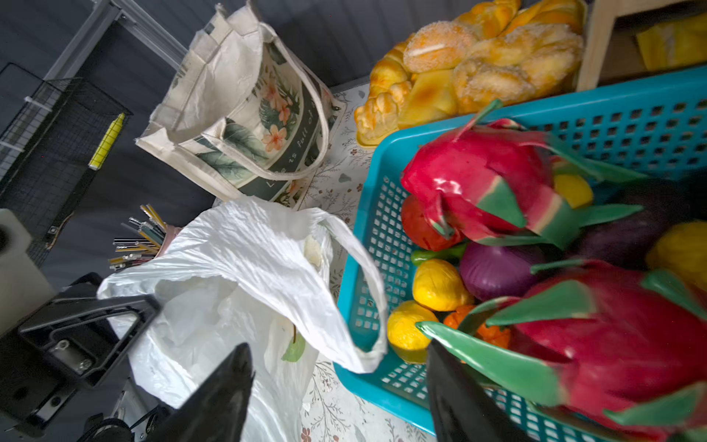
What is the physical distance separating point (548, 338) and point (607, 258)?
94 mm

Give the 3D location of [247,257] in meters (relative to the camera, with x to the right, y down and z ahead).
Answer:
(-0.072, 0.030, 0.191)

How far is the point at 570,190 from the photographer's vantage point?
0.219m

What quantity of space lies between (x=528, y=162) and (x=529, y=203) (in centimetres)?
2.8

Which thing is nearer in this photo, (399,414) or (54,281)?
(399,414)

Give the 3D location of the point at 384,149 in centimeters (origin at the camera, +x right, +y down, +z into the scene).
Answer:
(5.3, -7.6, 30.4)

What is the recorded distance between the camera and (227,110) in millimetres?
498

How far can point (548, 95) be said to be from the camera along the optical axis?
25.2cm

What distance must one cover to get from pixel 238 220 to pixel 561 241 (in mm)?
267

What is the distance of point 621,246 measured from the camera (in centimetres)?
19.1

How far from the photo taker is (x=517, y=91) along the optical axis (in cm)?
25.1

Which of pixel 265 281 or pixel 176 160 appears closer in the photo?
pixel 265 281

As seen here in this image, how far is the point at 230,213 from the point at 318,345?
0.127 meters

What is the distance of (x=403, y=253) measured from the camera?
301 millimetres

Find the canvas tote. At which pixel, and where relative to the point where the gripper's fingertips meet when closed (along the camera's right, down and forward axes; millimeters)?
(236,126), offset (-134, -159, 228)

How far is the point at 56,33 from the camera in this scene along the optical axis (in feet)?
1.684

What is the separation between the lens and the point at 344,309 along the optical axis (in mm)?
240

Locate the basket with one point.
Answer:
(382, 229)

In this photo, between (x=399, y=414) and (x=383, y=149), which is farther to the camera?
(x=383, y=149)
